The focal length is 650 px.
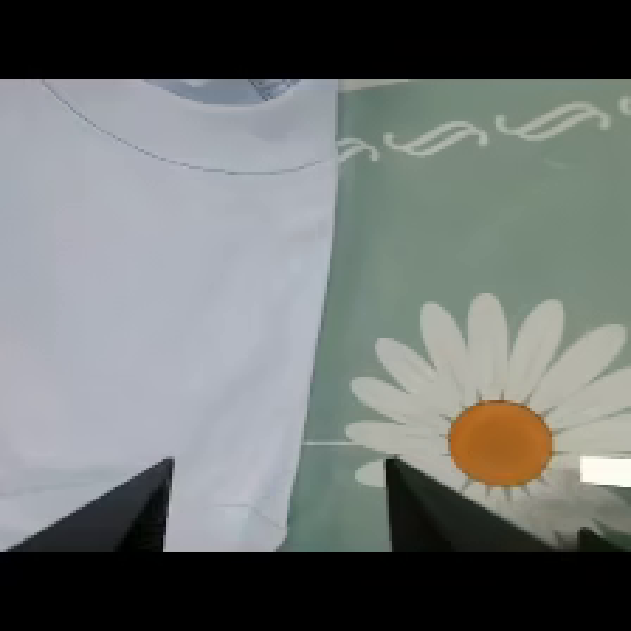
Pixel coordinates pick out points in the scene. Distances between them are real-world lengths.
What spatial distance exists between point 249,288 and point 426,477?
0.375ft

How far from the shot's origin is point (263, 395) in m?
0.279

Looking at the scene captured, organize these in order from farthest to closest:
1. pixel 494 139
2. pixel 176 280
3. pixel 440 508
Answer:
pixel 176 280
pixel 494 139
pixel 440 508

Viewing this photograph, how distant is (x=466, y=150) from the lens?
0.217 metres

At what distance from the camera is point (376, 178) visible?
0.229 metres

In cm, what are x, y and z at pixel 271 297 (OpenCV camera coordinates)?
(-0.1, -2.2, 25.9)

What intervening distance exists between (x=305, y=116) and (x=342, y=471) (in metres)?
0.148

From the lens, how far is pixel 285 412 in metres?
0.279

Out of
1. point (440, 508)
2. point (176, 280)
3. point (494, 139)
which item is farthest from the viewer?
point (176, 280)

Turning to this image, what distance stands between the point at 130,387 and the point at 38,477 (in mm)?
89

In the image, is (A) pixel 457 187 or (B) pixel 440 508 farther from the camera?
(A) pixel 457 187

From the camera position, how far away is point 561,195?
21.3cm

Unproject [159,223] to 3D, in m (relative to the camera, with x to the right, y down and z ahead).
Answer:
(-0.046, -0.052, 0.262)

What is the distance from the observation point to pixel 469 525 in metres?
0.145

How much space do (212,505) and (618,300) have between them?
19.8 centimetres

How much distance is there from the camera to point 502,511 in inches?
10.52

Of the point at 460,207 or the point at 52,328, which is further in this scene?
the point at 52,328

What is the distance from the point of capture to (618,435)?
24.0cm

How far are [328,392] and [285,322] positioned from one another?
0.035 meters

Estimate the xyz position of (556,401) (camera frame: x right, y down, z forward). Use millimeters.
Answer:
(105, 19, 241)

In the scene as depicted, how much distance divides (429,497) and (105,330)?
178mm

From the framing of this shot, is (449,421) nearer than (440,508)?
No

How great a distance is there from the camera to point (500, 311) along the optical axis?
23.4cm
